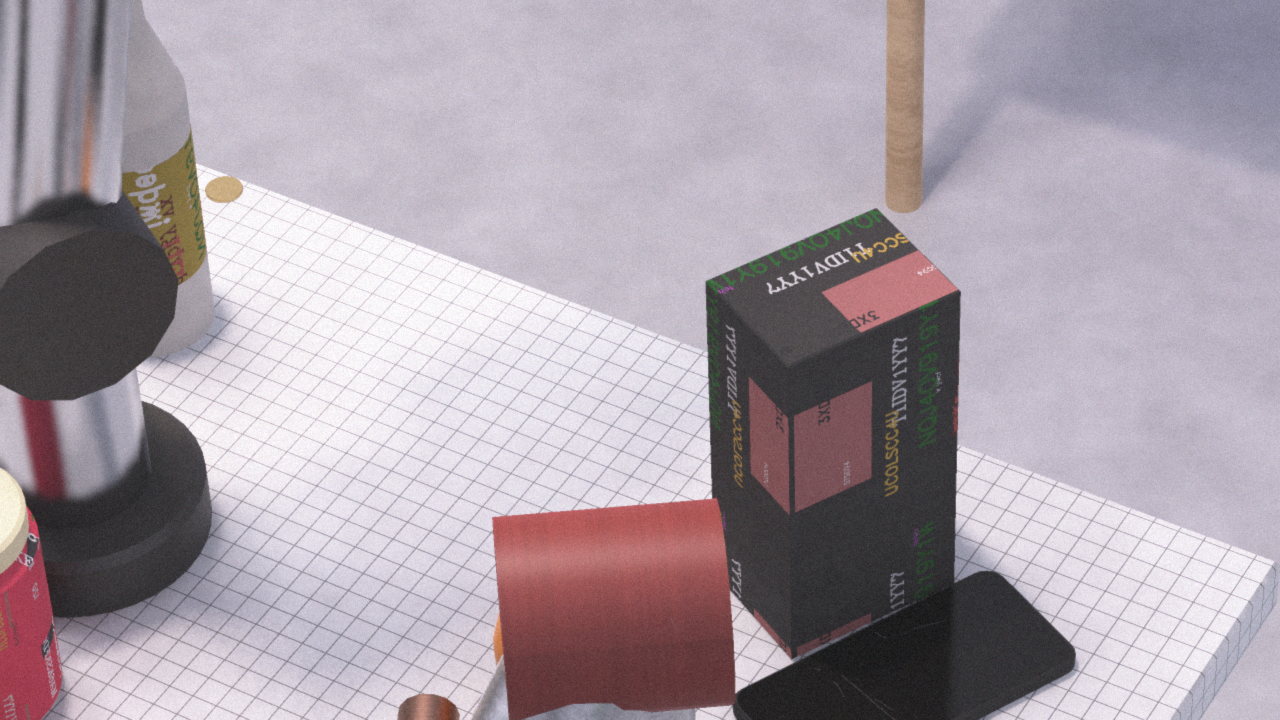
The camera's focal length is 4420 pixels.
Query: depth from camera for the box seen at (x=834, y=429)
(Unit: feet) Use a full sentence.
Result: The camera sees the box seen at (x=834, y=429) at a depth of 6.1 ft.
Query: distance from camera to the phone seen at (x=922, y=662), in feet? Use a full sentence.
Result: The range from the camera to the phone seen at (x=922, y=662) is 6.3 ft.
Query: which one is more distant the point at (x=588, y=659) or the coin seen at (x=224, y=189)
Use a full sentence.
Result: In this photo, of the point at (x=588, y=659) and the coin seen at (x=224, y=189), the more distant one is the coin seen at (x=224, y=189).
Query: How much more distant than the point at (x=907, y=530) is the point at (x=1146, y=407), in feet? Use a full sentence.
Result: The point at (x=1146, y=407) is more remote from the camera than the point at (x=907, y=530) by 4.0 ft.
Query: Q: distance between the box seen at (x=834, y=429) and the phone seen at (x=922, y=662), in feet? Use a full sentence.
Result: Measured in 3D, the distance from the box seen at (x=834, y=429) to the phone seen at (x=922, y=662) is 0.4 ft.
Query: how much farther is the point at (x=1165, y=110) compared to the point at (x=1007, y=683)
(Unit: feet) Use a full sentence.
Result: The extra depth of the point at (x=1165, y=110) over the point at (x=1007, y=683) is 4.9 ft.
